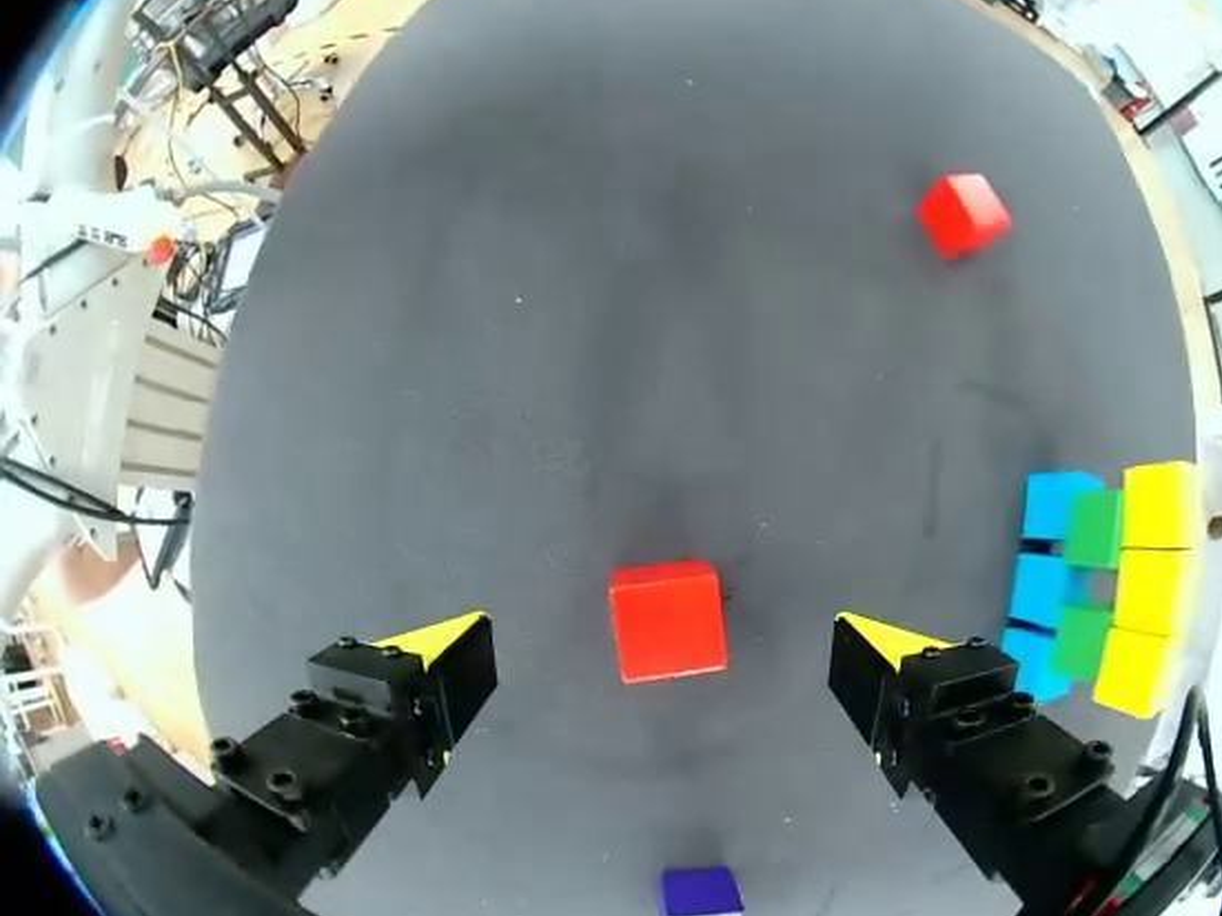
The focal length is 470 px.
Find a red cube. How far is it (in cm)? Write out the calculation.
Pixel: (668, 622)
Edge pixels: (614, 627), (724, 613)
Apparent size = sqrt((724 - 614)^2 + (627 - 613)^2) = 111 px
True size ≈ 3.1 cm
Depth = focal length * true size / apparent size = 470 * 3.1 / 111 = 13.1 cm
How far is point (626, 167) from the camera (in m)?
0.17
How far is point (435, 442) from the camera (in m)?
0.15
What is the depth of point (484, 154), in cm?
16.3
